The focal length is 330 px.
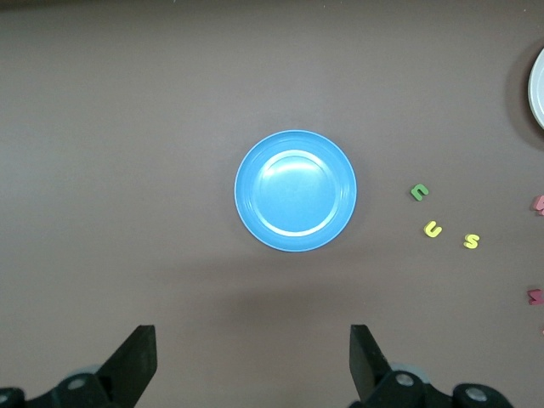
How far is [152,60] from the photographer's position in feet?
1.786

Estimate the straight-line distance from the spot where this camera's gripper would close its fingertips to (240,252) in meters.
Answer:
0.403

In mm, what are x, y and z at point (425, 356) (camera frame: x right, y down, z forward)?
(265, 261, 574)

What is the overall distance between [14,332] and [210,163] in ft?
1.515

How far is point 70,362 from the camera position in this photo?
58.2 centimetres

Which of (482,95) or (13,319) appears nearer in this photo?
(482,95)

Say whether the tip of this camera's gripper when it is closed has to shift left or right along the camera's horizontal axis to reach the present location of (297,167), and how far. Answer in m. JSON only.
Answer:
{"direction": "right", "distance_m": 0.049}

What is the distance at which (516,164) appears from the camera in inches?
21.61

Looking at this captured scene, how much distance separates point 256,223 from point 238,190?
0.204ft

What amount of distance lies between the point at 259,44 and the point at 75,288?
0.525 meters

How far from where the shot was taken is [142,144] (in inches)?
21.81

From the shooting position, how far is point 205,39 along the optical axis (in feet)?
1.776

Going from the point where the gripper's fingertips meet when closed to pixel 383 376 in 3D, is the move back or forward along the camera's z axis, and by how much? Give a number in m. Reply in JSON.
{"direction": "back", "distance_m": 0.053}

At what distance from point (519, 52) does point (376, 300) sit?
47.4cm

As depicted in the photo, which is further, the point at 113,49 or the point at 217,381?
the point at 217,381

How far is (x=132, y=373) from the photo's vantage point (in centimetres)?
12.5

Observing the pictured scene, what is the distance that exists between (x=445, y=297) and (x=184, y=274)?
1.492 ft

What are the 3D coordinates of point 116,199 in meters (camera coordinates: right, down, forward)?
(-0.270, -0.014, 0.561)

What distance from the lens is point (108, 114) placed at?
1.808 feet

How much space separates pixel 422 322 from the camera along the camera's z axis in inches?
22.42

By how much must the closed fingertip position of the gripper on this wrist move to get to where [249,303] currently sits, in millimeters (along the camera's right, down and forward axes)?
(-33, 103, 406)

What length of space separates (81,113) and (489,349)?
813mm

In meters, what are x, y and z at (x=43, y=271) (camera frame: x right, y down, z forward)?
(-0.404, 0.112, 0.571)

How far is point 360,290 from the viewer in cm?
56.7
